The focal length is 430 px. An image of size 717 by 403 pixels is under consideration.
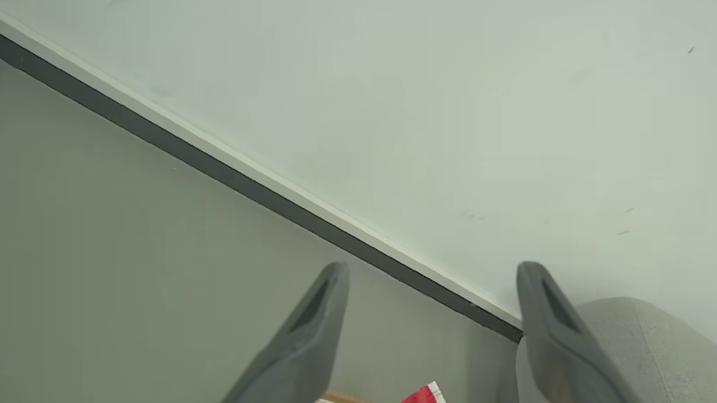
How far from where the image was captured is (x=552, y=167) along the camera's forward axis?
0.62 meters

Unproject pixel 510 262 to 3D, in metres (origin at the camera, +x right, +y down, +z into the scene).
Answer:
(0.278, 0.110, 0.732)

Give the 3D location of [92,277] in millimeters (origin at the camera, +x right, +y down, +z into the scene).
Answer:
(-313, 92, 540)

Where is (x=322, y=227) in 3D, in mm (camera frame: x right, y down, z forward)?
(-58, 47, 753)

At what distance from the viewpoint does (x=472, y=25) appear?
0.55 meters

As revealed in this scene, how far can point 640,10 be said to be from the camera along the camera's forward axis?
0.49 metres

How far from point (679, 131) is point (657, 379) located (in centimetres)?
35.7

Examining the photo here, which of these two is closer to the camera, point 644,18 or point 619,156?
point 644,18

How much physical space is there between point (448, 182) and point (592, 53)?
10.56 inches

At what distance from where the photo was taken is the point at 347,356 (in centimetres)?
63.5

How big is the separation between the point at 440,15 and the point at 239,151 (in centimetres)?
35.9

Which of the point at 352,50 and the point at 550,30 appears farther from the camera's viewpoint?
the point at 352,50

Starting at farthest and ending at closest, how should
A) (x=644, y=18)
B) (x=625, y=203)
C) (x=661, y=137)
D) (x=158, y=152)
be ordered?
(x=158, y=152)
(x=625, y=203)
(x=661, y=137)
(x=644, y=18)

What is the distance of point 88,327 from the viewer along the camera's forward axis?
1.632 feet

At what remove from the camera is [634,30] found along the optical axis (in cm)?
50.6

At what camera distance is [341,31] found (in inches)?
22.84

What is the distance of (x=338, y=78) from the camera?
614mm

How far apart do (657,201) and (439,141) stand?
372 millimetres

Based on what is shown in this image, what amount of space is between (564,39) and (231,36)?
432 mm

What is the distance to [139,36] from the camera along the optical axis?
2.072ft

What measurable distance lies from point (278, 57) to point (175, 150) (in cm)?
23.1

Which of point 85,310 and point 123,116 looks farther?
point 123,116

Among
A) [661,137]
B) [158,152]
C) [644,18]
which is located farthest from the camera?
[158,152]
